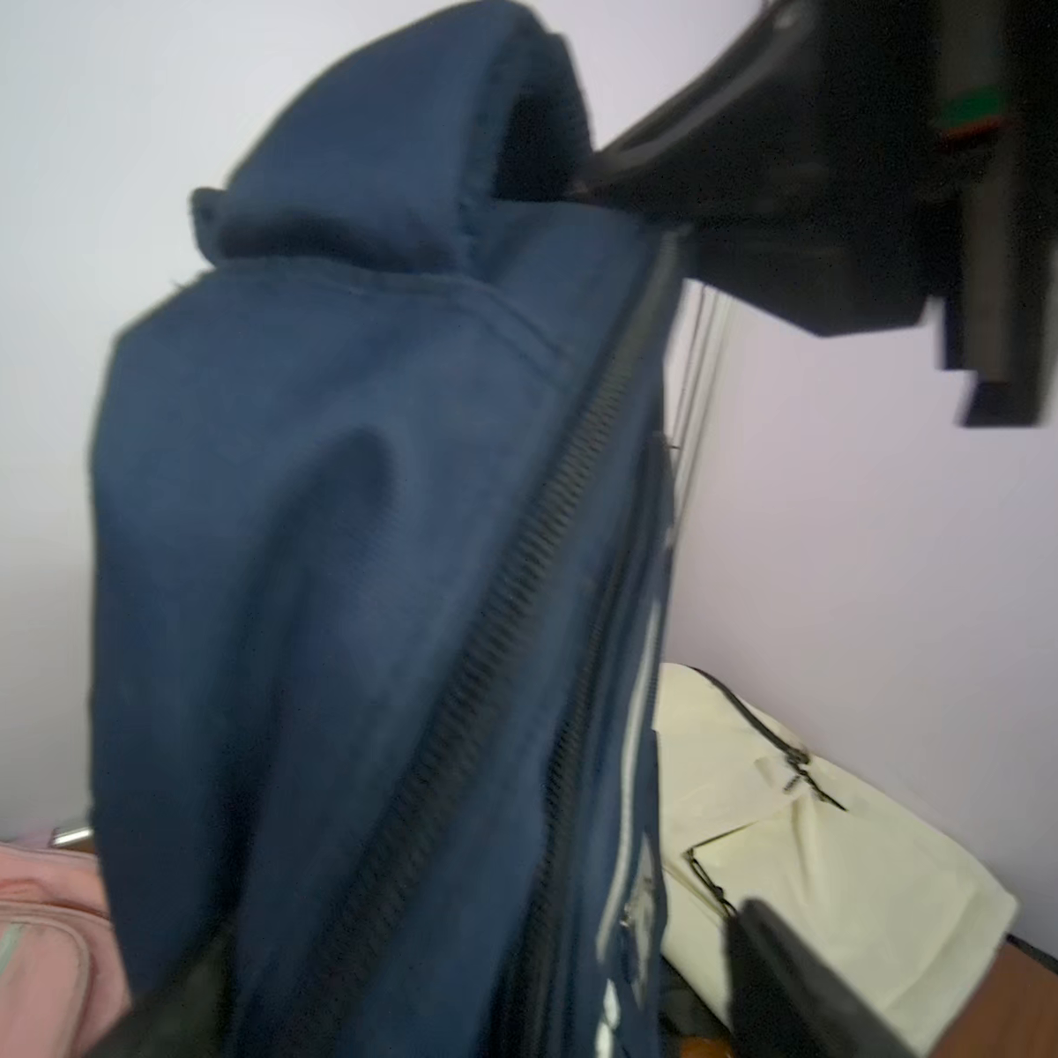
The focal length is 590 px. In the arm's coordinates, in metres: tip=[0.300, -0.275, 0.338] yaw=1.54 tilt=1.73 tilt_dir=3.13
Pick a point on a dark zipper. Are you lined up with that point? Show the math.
Dark zipper: pixel (346, 957)
Spot straight below the gripper: (488, 873)
Gap right in the picture: about -0.017 m
Gap up in the picture: about -0.026 m
Picture right, in the arm's axes = (cos(yaw), sin(yaw)) = (cos(1.54), sin(1.54)) = (0.031, 1.000)
Picture up, in the arm's axes = (-sin(yaw), cos(yaw)) = (-1.000, 0.031)
Move = gap right * picture right + gap up * picture up = -0.017 * (0.031, 1.000) + (-0.026) * (-1.000, 0.031) = (0.025, -0.018) m
Goal = tip + move = (0.300, -0.275) + (0.025, -0.018) = (0.325, -0.293) m
Length of the move = sqrt(0.025^2 + (-0.018)^2) = 0.031 m
Lined up (within 0.02 m)? 0.031 >= 0.02, so no
